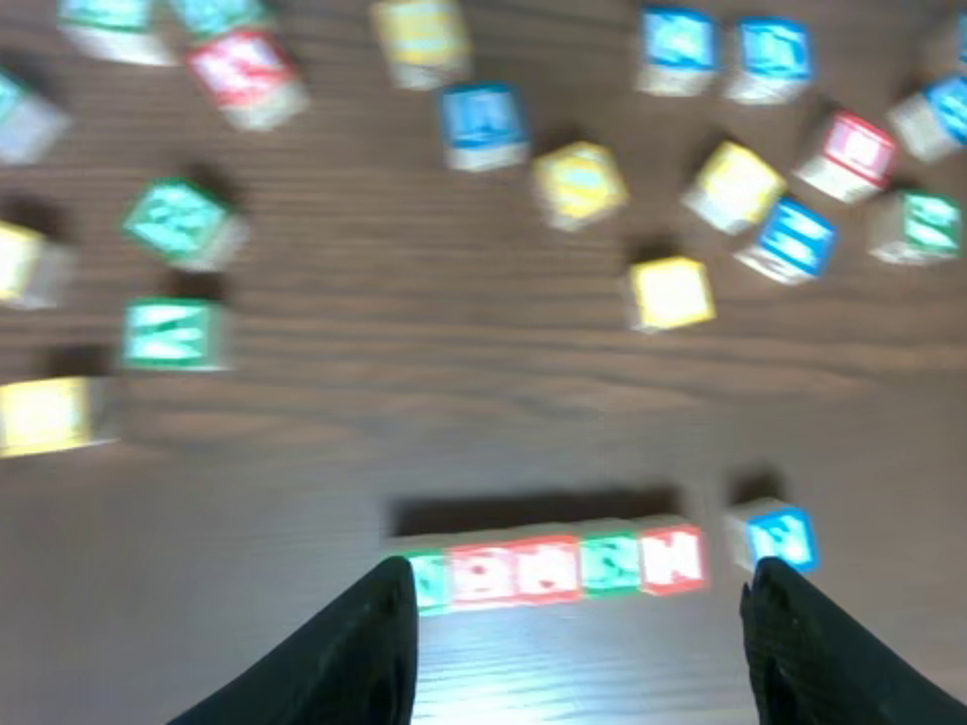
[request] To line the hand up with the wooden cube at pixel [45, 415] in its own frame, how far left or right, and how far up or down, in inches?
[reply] Left by 8.9 inches; down by 2.7 inches.
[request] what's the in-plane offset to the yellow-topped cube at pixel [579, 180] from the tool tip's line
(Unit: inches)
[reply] Right by 0.1 inches; up by 0.4 inches.
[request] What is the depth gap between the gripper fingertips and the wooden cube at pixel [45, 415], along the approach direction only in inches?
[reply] 6.6 inches.
